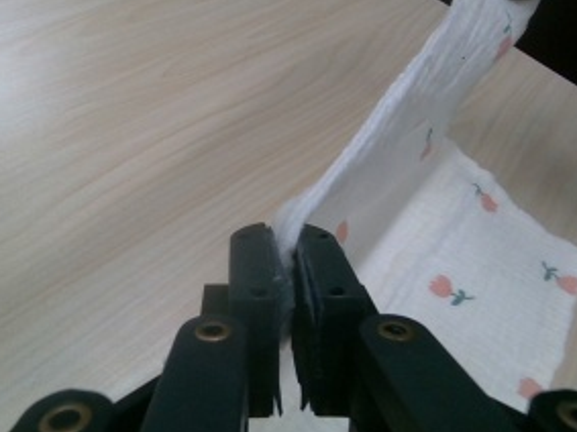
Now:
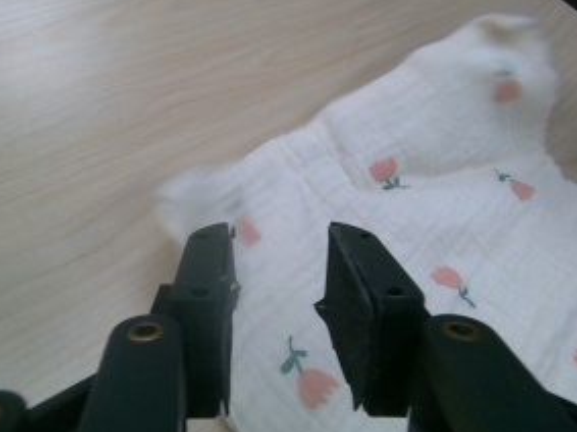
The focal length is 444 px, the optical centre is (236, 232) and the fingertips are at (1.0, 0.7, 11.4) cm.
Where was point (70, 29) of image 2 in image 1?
out of view
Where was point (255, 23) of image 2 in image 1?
[156, 41]
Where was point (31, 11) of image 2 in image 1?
out of view
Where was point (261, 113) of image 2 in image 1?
[161, 115]
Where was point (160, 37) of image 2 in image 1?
[69, 60]
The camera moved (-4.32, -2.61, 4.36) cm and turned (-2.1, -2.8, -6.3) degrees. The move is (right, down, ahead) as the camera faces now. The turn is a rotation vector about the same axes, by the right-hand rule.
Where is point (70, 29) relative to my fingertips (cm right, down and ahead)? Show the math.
In image 1: out of view, so can't triangulate
Depth ≈ 25.4 cm
Right of the camera = (x − centre x) × depth ÷ focal length = (70 − 236) × 25.4 ÷ 444 = -9.5 cm
Down from the camera = (y − centre y) × depth ÷ focal length = (29 − 232) × 25.4 ÷ 444 = -11.6 cm
Offset = (right, down, depth) − fingertips = (-9.5, -11.6, 25.4) − (1.0, 0.7, 11.4) = (-10.5, -12.3, 14.0) cm
Between the fingers? no
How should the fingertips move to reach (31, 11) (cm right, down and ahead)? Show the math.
In image 1: out of view, so can't triangulate
Depth ≈ 25.4 cm
Right of the camera ≈ -11.9 cm
Down from the camera ≈ -12.8 cm
Offset = (right, down, depth) − fingertips = (-11.9, -12.8, 25.4) − (1.0, 0.7, 11.4) = (-12.9, -13.5, 14.0) cm
Between the fingers? no
